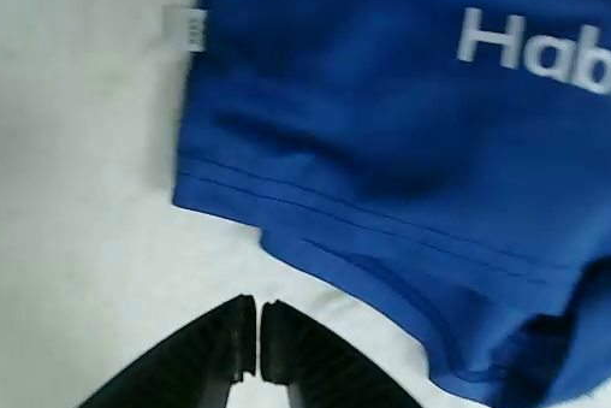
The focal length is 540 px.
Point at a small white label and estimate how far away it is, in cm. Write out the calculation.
Pixel: (184, 23)
Edges: (183, 49), (185, 7)
Size in the image = √((185 - 183)² + (49 - 7)²) = 42 px
Actual size ≈ 1.3 cm
Depth = focal length × actual size / size in the image = 540 × 1.3 / 42 = 16.7 cm
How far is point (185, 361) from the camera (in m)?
0.110
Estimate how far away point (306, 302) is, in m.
0.212
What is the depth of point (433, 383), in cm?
22.8
